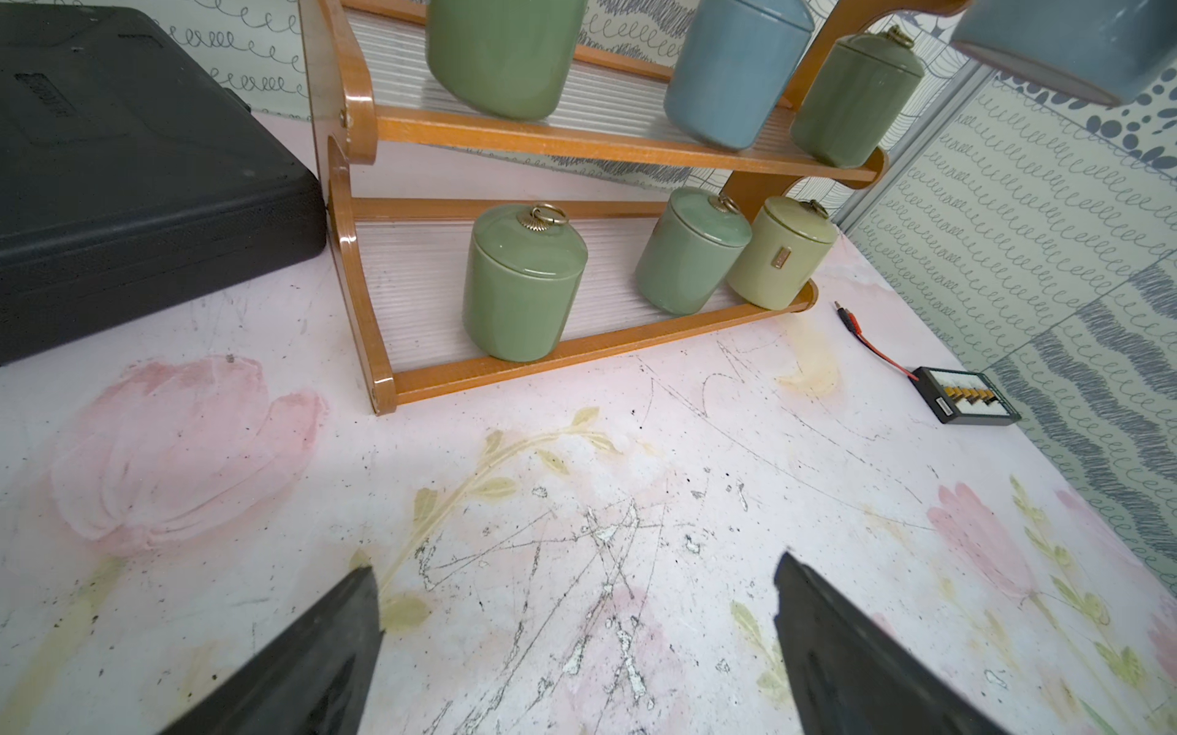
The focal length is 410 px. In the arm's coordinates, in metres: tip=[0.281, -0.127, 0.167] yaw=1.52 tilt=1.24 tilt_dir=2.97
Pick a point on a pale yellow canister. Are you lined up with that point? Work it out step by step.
Pale yellow canister: at (780, 253)
Where the gripper would land if lowered straight down: (480, 686)
Offset right in the image ≈ 0.231 m
Offset up in the image ≈ 0.322 m
Image right, in the arm's axes = (cos(yaw), sin(yaw)) = (cos(1.52), sin(1.52)) = (0.051, 0.999)
Image up, in the arm's axes = (-sin(yaw), cos(yaw)) = (-0.999, 0.051)
Move = offset right × image right + offset up × image up = 0.231 × (0.051, 0.999) + 0.322 × (-0.999, 0.051) = (-0.310, 0.247) m
Target = tip + move = (0.281, -0.127) + (-0.310, 0.247) = (-0.029, 0.120) m
Length of the move = √((-0.310)² + 0.247²) = 0.396 m
Lined up (within 0.02 m)? 0.396 ≥ 0.02, so no
